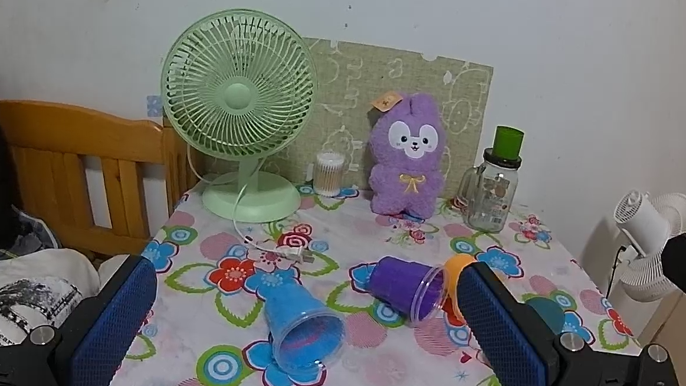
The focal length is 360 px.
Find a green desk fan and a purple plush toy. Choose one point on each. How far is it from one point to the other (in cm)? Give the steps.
Green desk fan: at (240, 79), depth ≈ 45.6 cm
Purple plush toy: at (407, 140), depth ≈ 61.2 cm
Gap across the image ≈ 27.0 cm
Depth gap = 61.2 - 45.6 = 15.6 cm
Total distance = sqrt(gap across the image^2 + depth gap^2) = sqrt(27.0^2 + 15.6^2) = 31.2 cm
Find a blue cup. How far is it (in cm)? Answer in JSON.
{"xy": [312, 343], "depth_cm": 34.3}
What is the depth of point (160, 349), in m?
0.312
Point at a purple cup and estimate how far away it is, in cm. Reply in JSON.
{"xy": [410, 287], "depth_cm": 36.5}
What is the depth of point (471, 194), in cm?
60.2
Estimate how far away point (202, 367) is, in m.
0.300
